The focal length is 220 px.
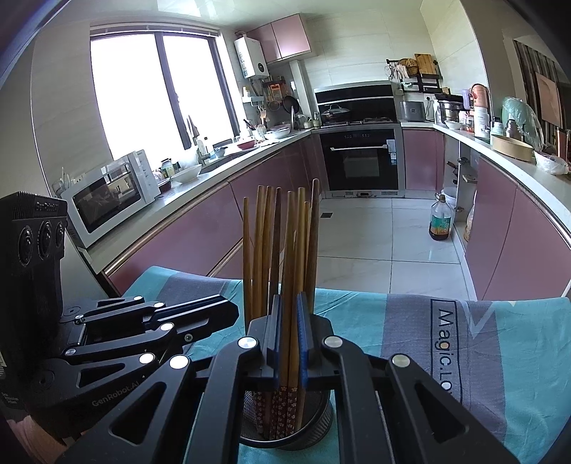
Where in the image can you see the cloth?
[518,357]

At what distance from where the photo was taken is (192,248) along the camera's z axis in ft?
2.774

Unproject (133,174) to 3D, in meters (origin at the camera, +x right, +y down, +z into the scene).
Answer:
(-0.615, -0.294, 0.689)

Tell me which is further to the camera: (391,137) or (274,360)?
(391,137)

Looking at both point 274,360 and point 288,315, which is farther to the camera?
point 288,315

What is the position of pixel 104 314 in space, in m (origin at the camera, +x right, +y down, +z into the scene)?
(-0.119, 0.044, 0.101)

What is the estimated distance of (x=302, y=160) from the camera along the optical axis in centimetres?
187.7

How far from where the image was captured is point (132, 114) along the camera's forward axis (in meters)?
1.001

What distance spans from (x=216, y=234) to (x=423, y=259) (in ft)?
4.247

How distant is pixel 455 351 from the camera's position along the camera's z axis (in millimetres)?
177

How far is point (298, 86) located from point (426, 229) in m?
2.131

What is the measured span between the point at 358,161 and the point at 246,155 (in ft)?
4.049

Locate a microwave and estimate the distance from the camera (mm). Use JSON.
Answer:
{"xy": [111, 193], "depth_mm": 634}

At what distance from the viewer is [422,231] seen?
1.506 meters

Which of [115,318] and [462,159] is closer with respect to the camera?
[115,318]

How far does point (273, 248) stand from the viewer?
135mm

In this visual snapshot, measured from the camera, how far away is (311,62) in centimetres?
191.4

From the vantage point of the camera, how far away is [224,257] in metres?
1.031

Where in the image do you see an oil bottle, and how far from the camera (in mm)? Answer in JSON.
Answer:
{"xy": [441, 221], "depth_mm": 1281}

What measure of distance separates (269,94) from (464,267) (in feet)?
8.424
